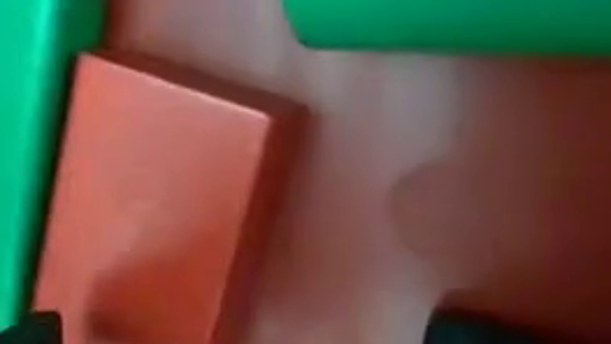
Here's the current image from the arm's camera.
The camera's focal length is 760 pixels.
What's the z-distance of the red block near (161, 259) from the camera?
107 millimetres
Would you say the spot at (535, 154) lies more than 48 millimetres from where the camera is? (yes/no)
Yes
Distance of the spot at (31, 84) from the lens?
106 millimetres
